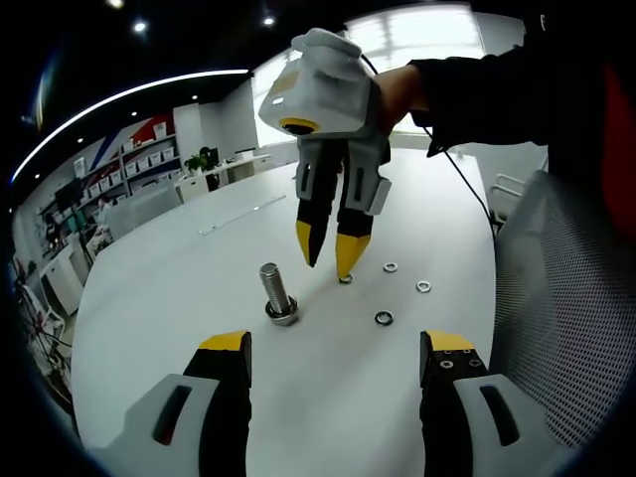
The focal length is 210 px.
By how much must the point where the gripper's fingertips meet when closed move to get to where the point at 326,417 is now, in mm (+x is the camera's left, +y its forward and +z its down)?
(6, 3, 74)

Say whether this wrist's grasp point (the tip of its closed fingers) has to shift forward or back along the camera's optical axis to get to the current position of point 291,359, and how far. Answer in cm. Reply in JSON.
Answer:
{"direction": "forward", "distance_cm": 5.5}

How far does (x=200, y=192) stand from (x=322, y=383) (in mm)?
3083

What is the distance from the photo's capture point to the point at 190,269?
1.057ft

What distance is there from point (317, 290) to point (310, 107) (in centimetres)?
20.2

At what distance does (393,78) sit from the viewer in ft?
0.479

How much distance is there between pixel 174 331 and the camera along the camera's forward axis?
197mm

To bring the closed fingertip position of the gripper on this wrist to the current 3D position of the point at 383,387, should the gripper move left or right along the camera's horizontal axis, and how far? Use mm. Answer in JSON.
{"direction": "right", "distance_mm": 40}

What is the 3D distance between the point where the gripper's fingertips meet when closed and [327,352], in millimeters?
73

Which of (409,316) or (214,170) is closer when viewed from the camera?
(409,316)

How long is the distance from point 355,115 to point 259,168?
3.657 m

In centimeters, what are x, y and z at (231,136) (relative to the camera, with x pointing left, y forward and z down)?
(259.0, 462.2, -280.6)

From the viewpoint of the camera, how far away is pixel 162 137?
136.57 inches

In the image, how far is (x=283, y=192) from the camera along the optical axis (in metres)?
0.690

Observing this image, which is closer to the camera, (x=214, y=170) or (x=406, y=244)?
(x=406, y=244)

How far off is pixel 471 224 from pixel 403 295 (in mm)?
263

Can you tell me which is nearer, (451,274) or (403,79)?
(403,79)

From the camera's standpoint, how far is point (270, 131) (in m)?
3.881

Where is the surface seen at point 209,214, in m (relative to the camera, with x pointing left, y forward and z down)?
(0.391, 0.604, -0.094)

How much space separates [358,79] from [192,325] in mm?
297

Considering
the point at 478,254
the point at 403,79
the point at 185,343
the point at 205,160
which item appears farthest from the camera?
the point at 205,160

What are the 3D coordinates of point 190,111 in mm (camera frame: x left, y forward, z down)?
(3684, 3868, -3479)

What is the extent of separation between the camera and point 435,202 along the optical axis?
474 mm

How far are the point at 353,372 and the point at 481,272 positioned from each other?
0.217 metres

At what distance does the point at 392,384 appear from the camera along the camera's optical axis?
13.8 centimetres

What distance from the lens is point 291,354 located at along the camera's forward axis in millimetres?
176

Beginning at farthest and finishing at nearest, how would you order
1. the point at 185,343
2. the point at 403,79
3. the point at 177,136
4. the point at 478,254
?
the point at 177,136, the point at 478,254, the point at 185,343, the point at 403,79
